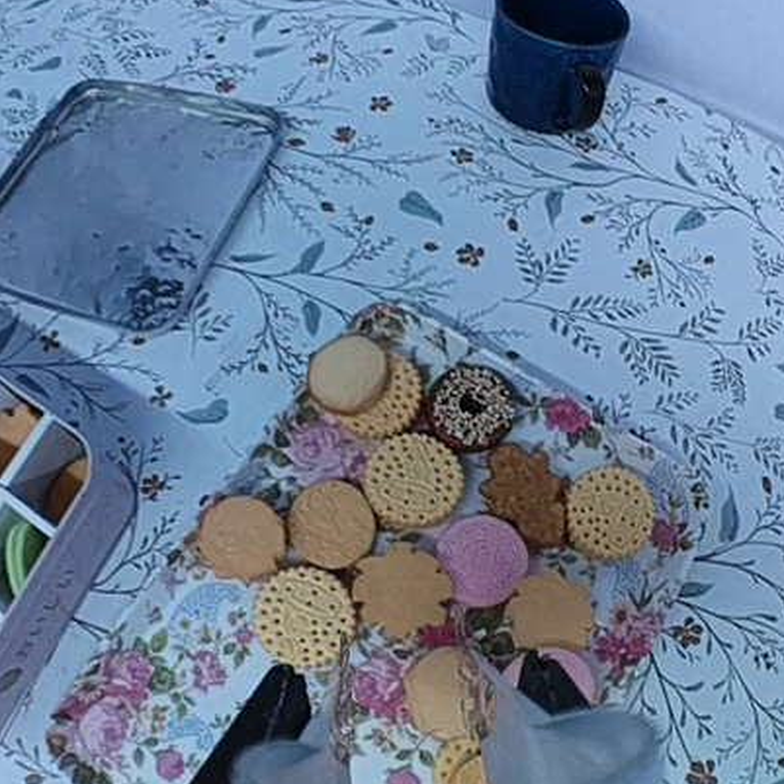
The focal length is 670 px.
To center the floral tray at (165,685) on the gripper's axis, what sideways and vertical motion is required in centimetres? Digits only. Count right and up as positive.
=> [-11.2, -16.8]
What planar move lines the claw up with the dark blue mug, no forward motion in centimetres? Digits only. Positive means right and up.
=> [11.6, 12.3]
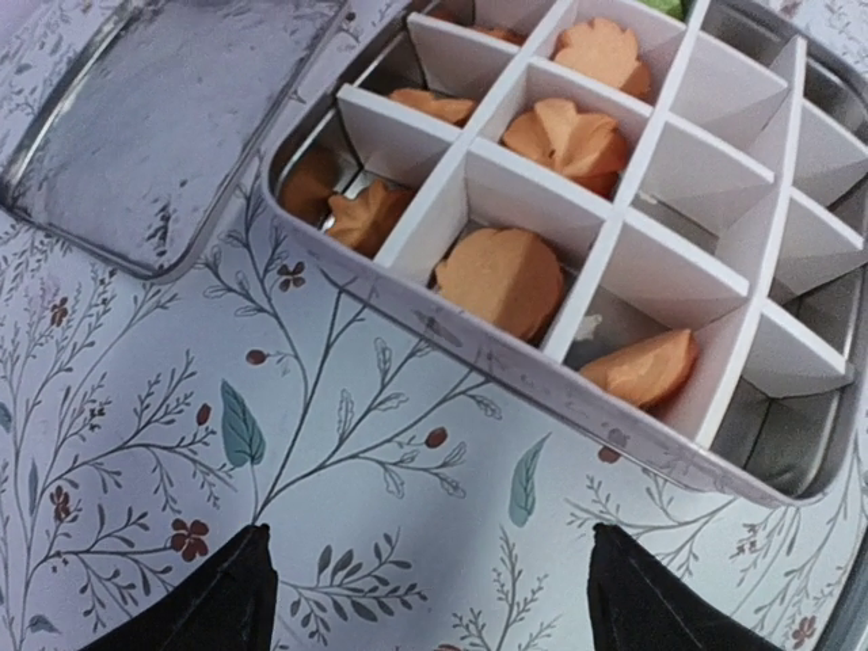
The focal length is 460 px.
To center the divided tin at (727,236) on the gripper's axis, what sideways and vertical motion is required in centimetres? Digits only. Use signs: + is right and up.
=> [10.9, 5.2]
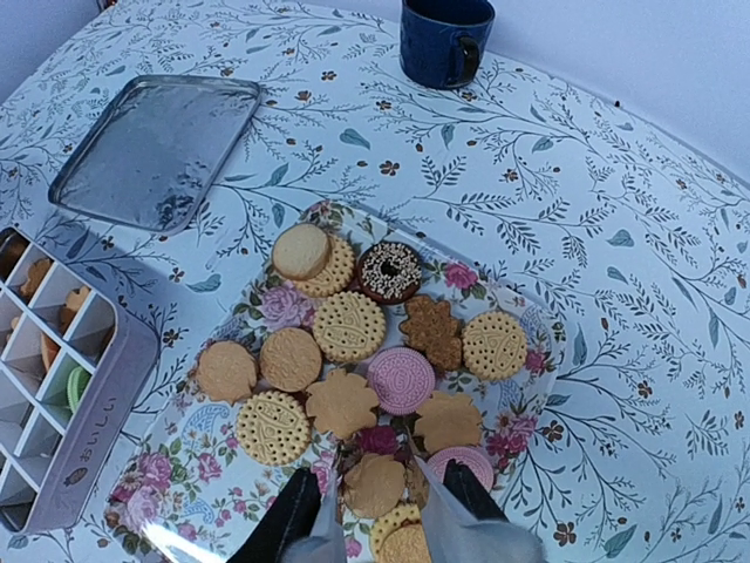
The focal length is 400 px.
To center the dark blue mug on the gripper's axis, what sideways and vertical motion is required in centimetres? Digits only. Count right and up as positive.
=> [5.9, 15.5]
